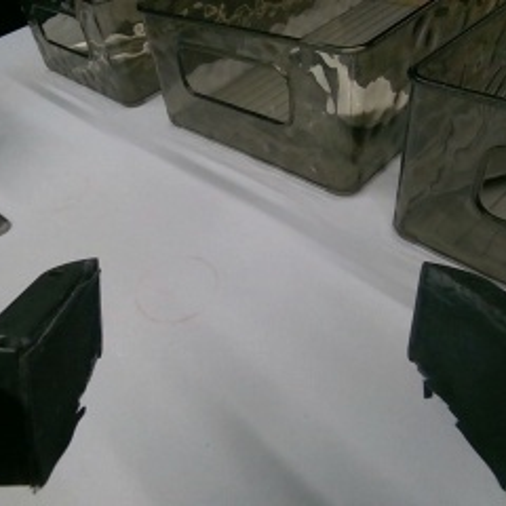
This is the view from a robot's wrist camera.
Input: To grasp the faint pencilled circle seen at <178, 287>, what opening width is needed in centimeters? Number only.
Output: 3.8
